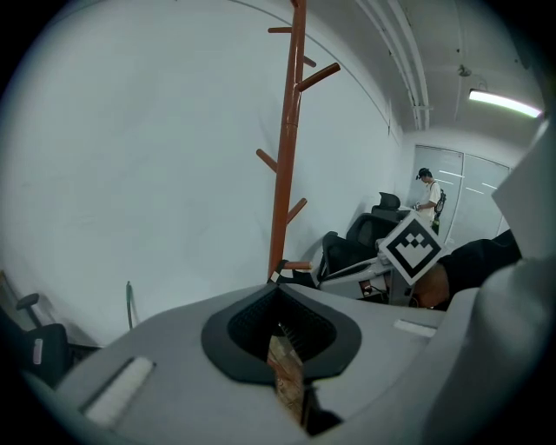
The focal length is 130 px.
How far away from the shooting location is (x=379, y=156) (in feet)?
4.115

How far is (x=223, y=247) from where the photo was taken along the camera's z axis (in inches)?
23.31

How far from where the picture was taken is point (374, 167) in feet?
4.066

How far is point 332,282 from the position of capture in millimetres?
197

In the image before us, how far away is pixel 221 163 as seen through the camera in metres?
0.471

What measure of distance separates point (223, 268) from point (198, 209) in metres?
0.330

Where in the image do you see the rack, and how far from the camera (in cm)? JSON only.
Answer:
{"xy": [287, 157], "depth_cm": 24.1}

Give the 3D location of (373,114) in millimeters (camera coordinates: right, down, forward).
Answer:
(1020, -1137, 971)

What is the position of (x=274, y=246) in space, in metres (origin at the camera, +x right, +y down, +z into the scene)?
(-0.007, 0.056, 0.284)

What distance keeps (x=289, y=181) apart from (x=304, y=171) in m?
0.509

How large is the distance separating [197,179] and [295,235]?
24.80 inches

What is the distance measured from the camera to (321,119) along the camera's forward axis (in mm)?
652

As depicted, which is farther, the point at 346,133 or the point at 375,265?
the point at 346,133

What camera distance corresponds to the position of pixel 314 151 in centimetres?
70.2

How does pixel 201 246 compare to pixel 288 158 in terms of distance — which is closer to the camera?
pixel 288 158

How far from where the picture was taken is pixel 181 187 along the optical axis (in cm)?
41.6

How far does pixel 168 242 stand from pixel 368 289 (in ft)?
2.120

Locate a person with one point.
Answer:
(427, 195)

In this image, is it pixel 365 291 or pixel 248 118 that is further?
pixel 248 118
